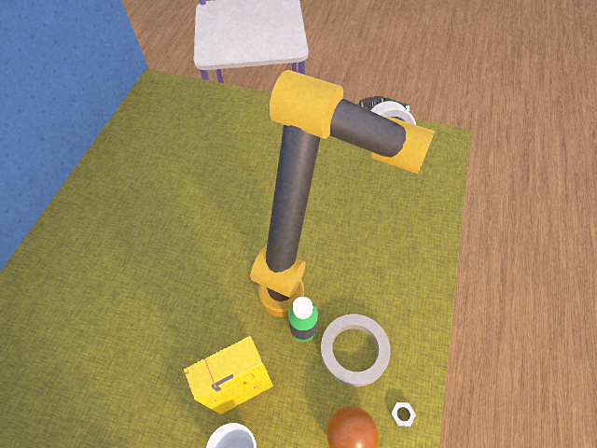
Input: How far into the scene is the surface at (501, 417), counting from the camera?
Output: Approximately 130.9 centimeters.
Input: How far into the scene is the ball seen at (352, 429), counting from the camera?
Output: Approximately 55.8 centimeters.
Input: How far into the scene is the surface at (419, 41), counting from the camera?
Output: Approximately 228.6 centimeters.
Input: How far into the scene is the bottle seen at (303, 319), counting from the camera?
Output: Approximately 61.4 centimeters.
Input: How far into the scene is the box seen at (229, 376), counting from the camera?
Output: Approximately 50.1 centimeters.
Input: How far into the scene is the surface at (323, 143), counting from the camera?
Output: Approximately 92.0 centimeters.
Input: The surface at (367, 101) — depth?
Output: It's about 81.5 centimeters away.
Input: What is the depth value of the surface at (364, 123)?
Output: Roughly 49.0 centimeters from the viewpoint.
